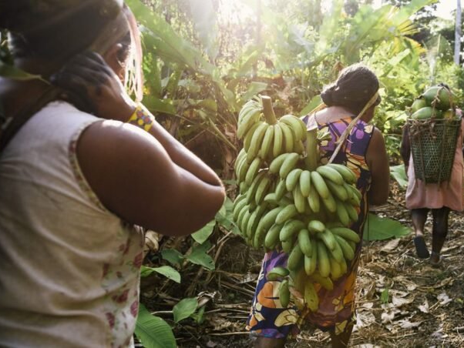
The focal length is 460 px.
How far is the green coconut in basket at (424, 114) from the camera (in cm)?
354.1
